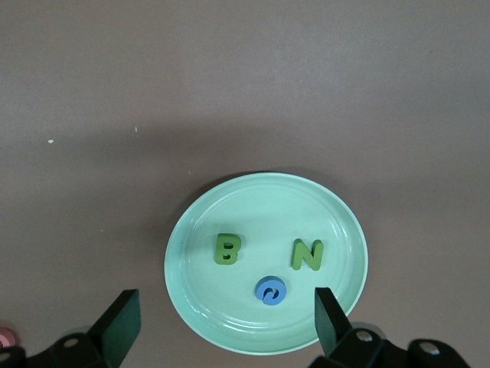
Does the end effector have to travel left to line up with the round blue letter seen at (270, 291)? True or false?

false

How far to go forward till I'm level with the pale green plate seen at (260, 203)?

5 in

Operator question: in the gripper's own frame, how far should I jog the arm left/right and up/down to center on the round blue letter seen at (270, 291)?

right by 1 in, down by 3 in

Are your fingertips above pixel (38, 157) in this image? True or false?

false

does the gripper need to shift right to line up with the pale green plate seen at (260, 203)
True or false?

true

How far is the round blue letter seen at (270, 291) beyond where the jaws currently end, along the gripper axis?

5 in

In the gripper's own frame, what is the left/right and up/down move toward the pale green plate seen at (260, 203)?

right by 1 in, up by 1 in

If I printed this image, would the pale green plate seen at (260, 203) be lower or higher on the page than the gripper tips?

higher

